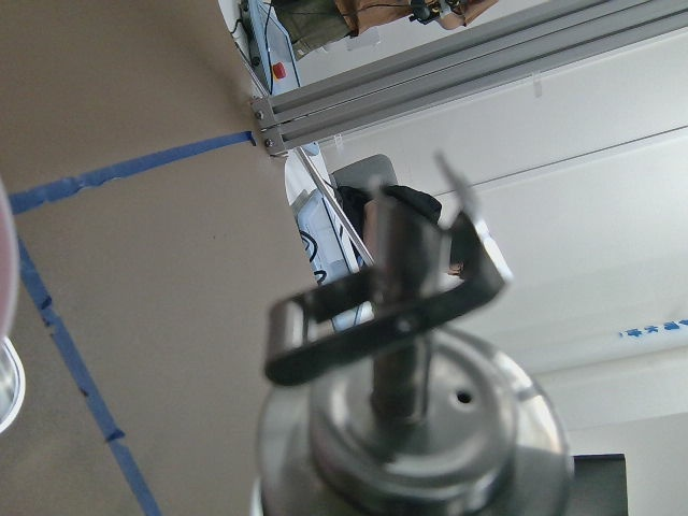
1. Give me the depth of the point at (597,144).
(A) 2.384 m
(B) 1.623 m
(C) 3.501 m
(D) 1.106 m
A
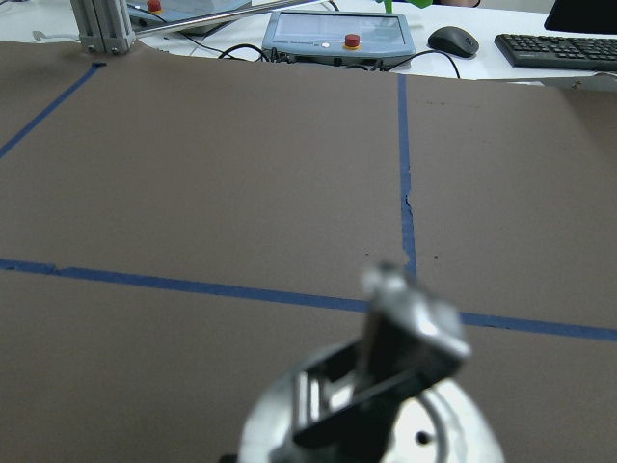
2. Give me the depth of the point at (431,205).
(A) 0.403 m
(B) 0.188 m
A
